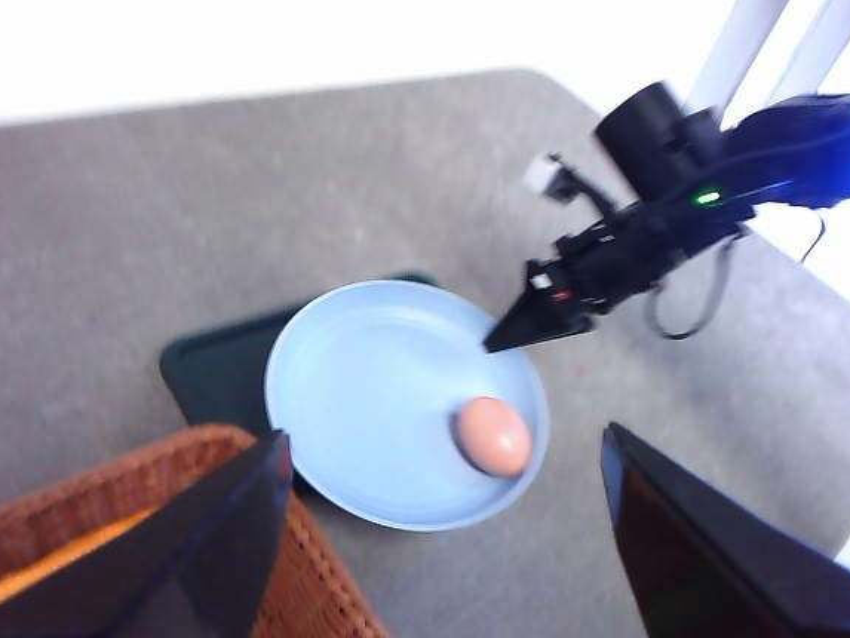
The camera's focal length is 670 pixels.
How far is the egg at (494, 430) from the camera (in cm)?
51.1
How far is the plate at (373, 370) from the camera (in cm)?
52.3
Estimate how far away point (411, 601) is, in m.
0.457
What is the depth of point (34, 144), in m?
0.696
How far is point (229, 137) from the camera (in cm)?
79.8
